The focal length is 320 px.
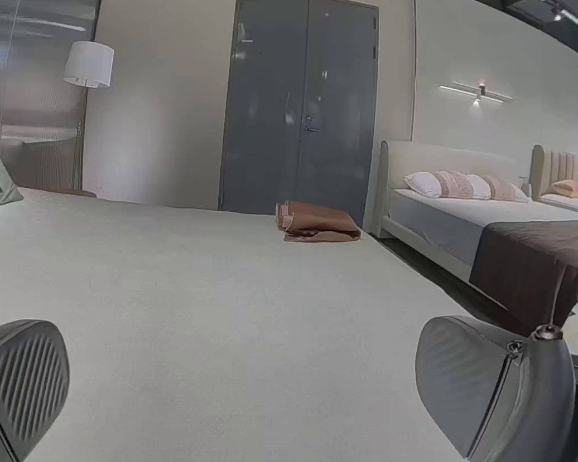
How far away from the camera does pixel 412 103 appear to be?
2.968 meters

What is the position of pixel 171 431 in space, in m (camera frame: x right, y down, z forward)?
(-0.122, 0.237, 0.306)

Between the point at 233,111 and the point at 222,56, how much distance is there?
531mm

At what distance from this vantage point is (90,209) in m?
1.070

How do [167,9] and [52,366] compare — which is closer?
[52,366]

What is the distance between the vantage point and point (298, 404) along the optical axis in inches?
15.25

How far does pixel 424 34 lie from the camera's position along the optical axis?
2.765 m

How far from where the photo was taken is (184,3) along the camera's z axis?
2320 mm

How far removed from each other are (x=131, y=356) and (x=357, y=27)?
3265 millimetres

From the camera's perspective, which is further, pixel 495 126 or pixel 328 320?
pixel 495 126

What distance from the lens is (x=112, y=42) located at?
230.2cm

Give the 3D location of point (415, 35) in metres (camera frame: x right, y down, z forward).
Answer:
(1.421, -1.970, 2.758)

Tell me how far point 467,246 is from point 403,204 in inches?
37.82

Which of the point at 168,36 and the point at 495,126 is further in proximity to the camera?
the point at 495,126

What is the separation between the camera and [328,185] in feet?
10.082

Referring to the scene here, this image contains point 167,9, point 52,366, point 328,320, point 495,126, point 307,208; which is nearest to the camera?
point 52,366

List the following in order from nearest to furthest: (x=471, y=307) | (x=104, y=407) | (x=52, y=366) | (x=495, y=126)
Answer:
(x=52, y=366), (x=104, y=407), (x=471, y=307), (x=495, y=126)

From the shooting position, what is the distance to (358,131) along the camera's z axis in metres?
2.963

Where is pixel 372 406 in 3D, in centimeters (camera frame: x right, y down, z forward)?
(11.7, 24.2, 39.2)

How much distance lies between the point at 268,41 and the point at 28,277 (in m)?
2.808

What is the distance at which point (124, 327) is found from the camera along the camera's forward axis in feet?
1.539

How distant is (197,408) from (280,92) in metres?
2.815

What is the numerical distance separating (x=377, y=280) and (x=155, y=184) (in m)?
2.507
